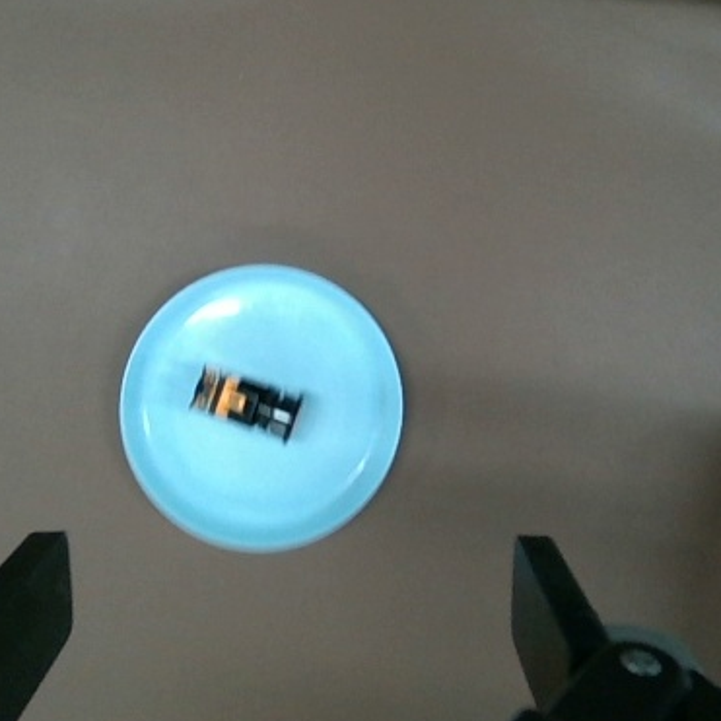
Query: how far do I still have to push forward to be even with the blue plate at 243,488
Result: 33.6 cm
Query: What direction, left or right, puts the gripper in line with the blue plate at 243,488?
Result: left
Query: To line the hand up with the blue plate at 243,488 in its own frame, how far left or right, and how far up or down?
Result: left: 5.4 cm / down: 10.0 cm
